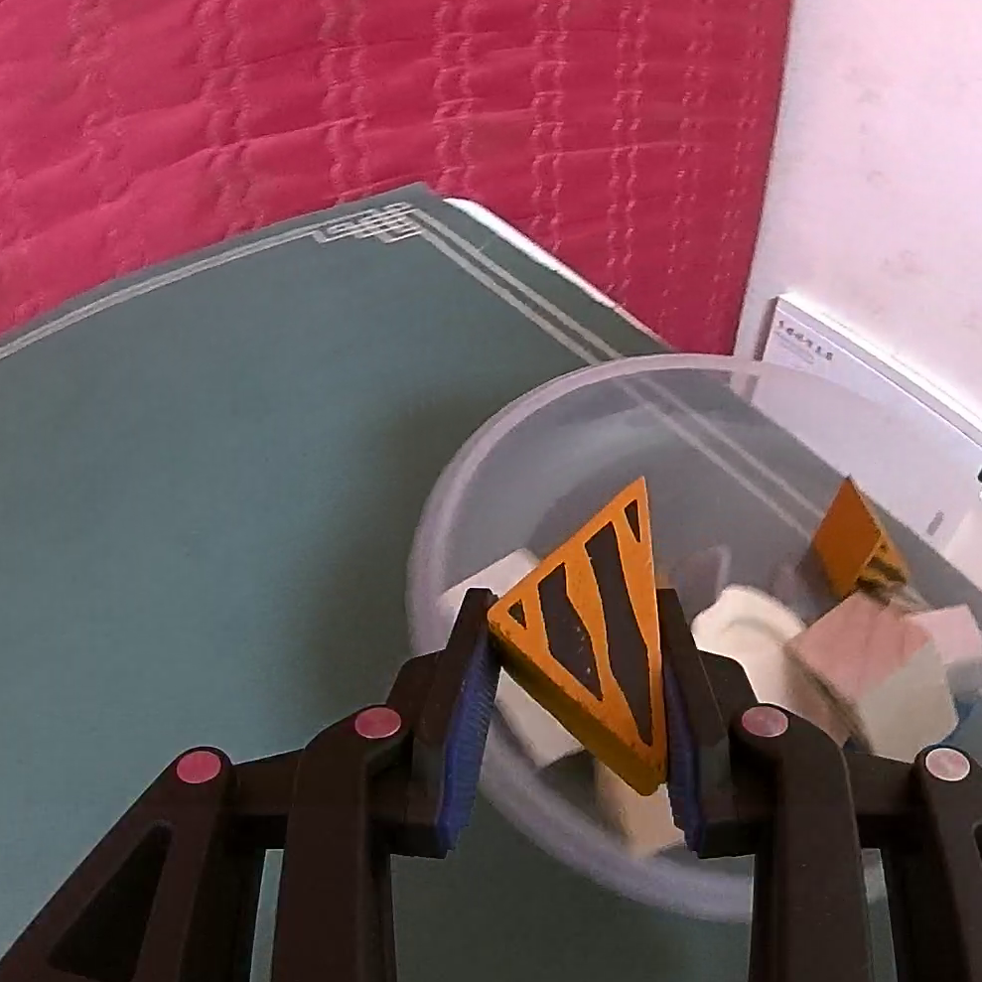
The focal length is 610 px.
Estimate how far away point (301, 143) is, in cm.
41.7
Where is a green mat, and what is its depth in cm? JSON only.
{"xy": [107, 544], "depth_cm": 20.2}
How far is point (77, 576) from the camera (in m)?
0.19
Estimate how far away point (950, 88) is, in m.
0.53
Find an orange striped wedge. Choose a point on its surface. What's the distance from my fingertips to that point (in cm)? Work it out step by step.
Where the fingertips would meet: pixel (575, 606), depth ≈ 13.1 cm
Orange striped wedge: pixel (594, 643), depth ≈ 9.7 cm
Ahead = object depth - fingertip depth = 9.7 - 13.1 = -3.4 cm
Right of the fingertips ≈ 0.3 cm
Down from the fingertips ≈ -0.3 cm
Total distance = √(ahead² + right² + down²) = √((-3.4)² + 0.3² + (-0.3)²) = 3.4 cm
